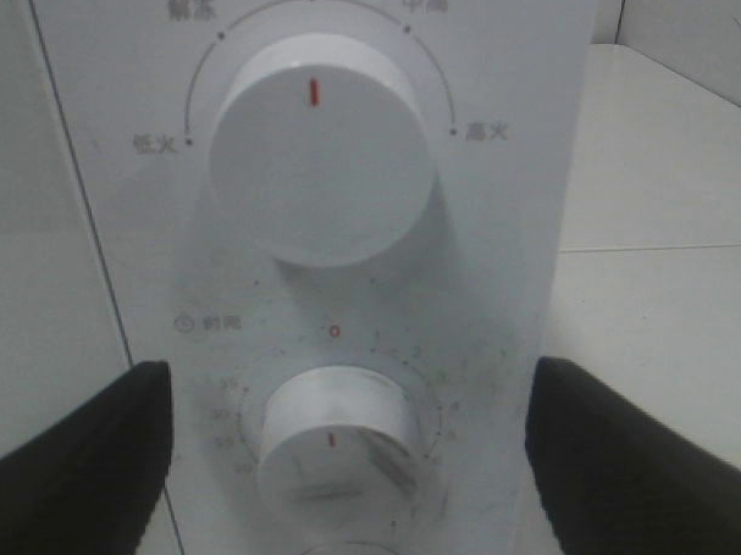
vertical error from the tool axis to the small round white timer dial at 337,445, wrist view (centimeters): down by 1.3
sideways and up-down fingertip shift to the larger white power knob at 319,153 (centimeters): left by 0.5, up by 5.1
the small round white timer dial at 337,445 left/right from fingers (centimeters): left by 0.3
